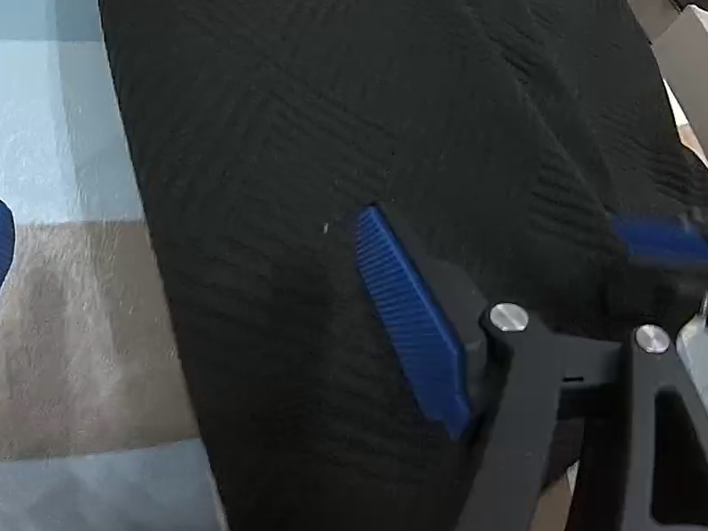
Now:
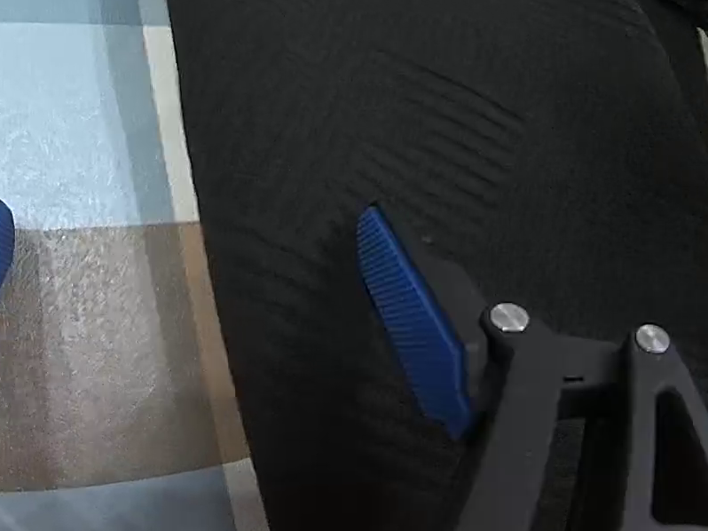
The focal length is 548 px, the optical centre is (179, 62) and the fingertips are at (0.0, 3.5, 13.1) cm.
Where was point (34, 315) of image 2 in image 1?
[28, 300]
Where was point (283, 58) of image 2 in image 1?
[220, 76]
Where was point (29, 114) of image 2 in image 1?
[25, 121]
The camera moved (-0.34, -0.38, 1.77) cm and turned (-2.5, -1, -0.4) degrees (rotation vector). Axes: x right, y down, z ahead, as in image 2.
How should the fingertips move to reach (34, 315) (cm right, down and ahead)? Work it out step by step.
Match in image 1: (28, 300)
Lens distortion: significant, but it mostly cancels in the depth
With the camera's turn undone = (28, 300) rotated by (2.5, 1, 0.4) degrees = (39, 270)
Parallax in y = 270 - 315 = -45 px
Pixels from centre = 270 - 62 = 208 px
Depth = (focal length * move down - pixels from centre * move ahead) / parallax = (548 * (-0.38) - 208 * 1.77) / (-45) = (-208.24 - 368.16) / (-45) = -576.4 / (-45) = 12.8 cm
Right of the camera: about -3.8 cm
Down from the camera: about 6.6 cm
Offset = (right, down, depth) - fingertips = (-3.8, 6.6, 12.8) - (0.0, 3.5, 13.1) = (-3.8, 3.1, -0.3) cm
Is that point where the fingertips would close? no
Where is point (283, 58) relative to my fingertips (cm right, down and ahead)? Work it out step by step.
Match in image 1: (220, 76)
Lens distortion: too large to triangulate
Depth: about 15.5 cm
Right of the camera = (x - centre x) * depth / focal length = (283 - 179) * 15.5 / 548 = 2.9 cm
Down from the camera = (y - centre y) * depth / focal length = (58 - 62) * 15.5 / 548 = -0.1 cm
Offset = (right, down, depth) - fingertips = (2.9, -0.1, 15.5) - (0.0, 3.5, 13.1) = (2.9, -3.6, 2.4) cm
Is that point where the fingertips would close? no
